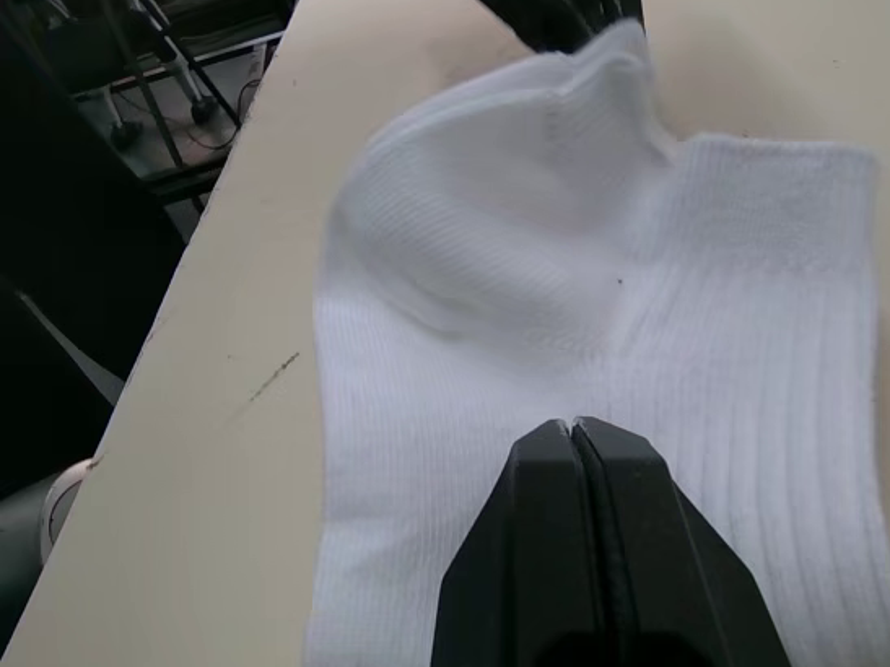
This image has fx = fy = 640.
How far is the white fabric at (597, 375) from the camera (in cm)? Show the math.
Physical size ~ 9.5 cm
Opposite edges: (321, 389), (872, 362)
Size in the image = sqrt((872 - 321)**2 + (389 - 362)**2) = 552 px
Distance from the camera = focal length * physical size / size in the image = 640 * 9.5 / 552 = 11.0 cm
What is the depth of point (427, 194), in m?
0.120
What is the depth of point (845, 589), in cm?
8.0
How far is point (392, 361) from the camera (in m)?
0.119
